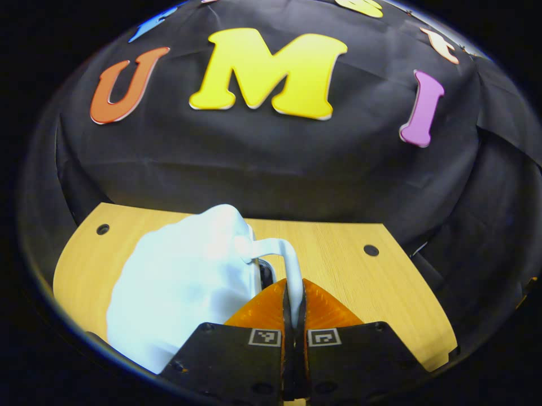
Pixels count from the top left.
The 3D distance between the surface at (260,114) and the surface at (274,147) comes to 0.093 m.
Between the surface at (181,150) and the surface at (239,138), the distance is 0.149 m.
The distance from the camera to the surface at (239,138) is 0.376 m.
As far as I can tell, the surface at (274,147) is 0.394 m from the camera.
From the lens, the surface at (260,114) is about 0.346 m away.
The straight-line distance between the surface at (175,118) and the surface at (276,262) is 0.461 m.
